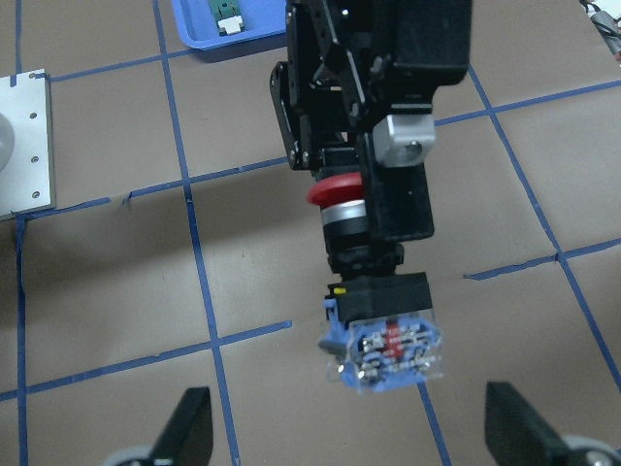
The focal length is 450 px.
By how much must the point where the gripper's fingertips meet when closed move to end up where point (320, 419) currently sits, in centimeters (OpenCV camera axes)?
(-0.2, 16.8, 38.6)

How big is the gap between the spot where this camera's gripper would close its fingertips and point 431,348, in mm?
144

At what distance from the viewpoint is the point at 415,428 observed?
540mm

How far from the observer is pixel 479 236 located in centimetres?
62.5

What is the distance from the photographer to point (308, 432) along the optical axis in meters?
0.541

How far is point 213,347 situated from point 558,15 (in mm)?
775

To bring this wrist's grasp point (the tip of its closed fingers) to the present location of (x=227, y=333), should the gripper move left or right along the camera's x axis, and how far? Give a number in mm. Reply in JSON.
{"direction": "left", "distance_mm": 122}

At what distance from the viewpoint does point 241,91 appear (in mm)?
720

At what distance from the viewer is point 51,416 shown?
1.812 feet

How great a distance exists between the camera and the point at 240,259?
0.620 meters

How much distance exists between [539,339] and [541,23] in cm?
53.1

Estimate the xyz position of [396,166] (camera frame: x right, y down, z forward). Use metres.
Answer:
(0.053, -0.042, 0.286)

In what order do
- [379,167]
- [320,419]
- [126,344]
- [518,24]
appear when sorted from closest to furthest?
[379,167]
[320,419]
[126,344]
[518,24]

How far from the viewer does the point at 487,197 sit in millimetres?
646

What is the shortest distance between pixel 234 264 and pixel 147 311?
12.9 centimetres

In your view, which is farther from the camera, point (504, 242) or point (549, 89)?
point (549, 89)

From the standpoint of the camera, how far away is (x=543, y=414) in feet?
1.780

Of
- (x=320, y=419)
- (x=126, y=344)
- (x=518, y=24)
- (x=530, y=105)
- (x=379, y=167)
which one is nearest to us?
(x=379, y=167)

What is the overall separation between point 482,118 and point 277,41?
0.357m

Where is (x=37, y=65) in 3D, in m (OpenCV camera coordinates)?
(-0.459, -0.280, 0.749)

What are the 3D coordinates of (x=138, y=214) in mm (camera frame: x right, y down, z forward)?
(-250, -27, 648)

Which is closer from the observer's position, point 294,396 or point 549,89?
point 294,396

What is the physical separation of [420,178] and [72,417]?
518 millimetres

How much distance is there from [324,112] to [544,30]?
1.974ft

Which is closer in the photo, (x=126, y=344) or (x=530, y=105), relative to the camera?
(x=126, y=344)

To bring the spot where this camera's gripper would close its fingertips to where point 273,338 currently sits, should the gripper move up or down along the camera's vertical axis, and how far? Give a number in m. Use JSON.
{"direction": "down", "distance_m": 0.078}

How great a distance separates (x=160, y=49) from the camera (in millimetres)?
754
